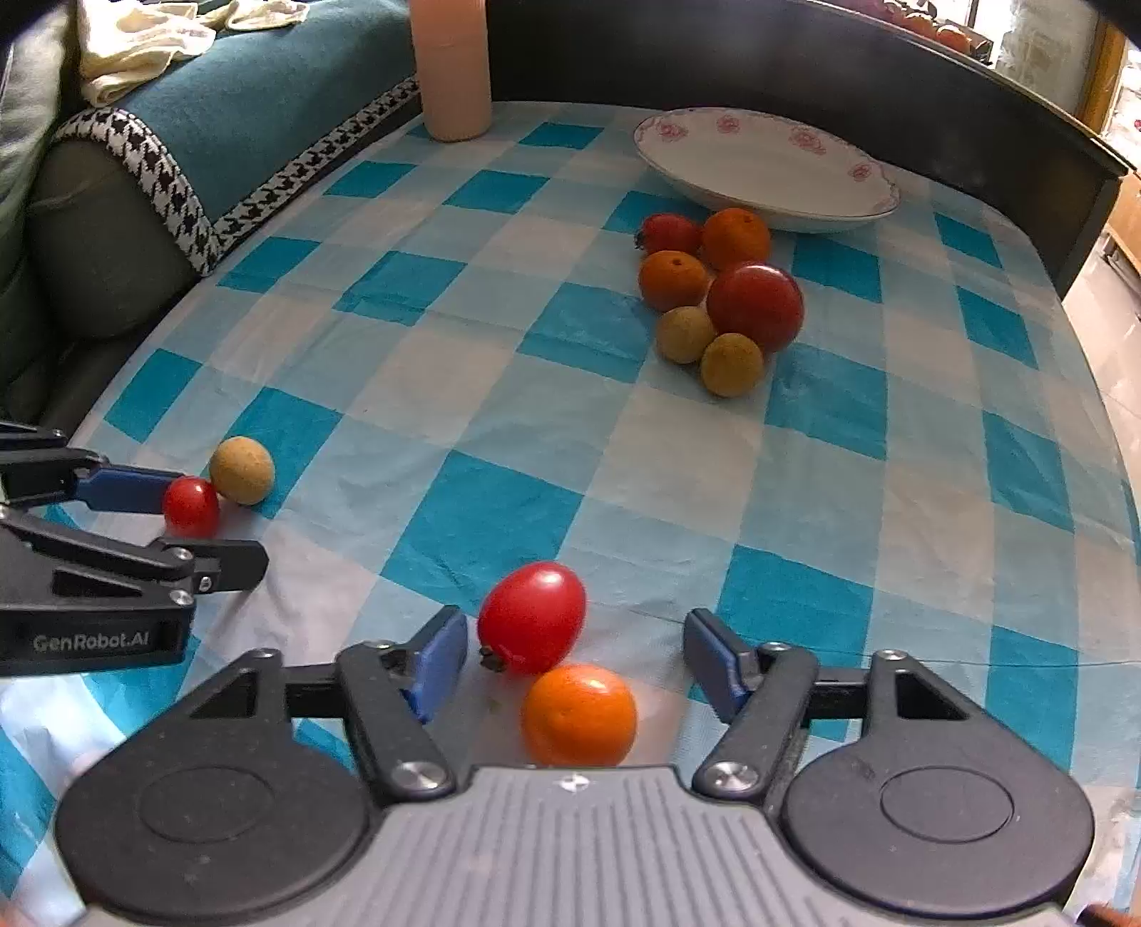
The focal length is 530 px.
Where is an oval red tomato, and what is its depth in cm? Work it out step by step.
Pixel: (531, 617)
Opposite edges: (519, 676), (543, 562)
Apparent size = √((543 − 519)² + (676 − 562)²) = 116 px
Real size ≈ 3.3 cm
Distance from the camera = focal length × real size / apparent size = 530 × 3.3 / 116 = 15.1 cm
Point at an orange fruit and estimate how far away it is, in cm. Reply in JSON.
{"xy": [577, 713], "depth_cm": 12.3}
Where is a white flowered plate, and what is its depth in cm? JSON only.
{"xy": [763, 170], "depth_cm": 31.1}
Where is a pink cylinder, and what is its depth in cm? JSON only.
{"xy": [452, 64], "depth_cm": 30.0}
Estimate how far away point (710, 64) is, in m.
0.322
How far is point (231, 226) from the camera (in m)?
0.273
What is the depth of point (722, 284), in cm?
20.7
